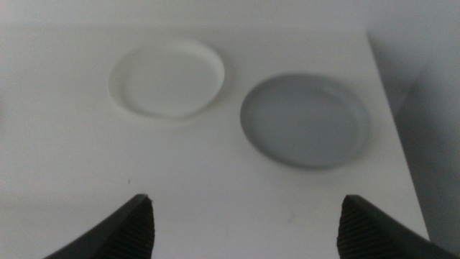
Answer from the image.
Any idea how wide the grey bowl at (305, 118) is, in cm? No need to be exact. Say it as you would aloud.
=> Nineteen centimetres.
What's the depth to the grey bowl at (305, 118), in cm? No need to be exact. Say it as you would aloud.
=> Forty-nine centimetres.
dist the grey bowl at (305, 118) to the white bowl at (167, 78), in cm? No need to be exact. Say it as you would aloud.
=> Twenty-four centimetres.
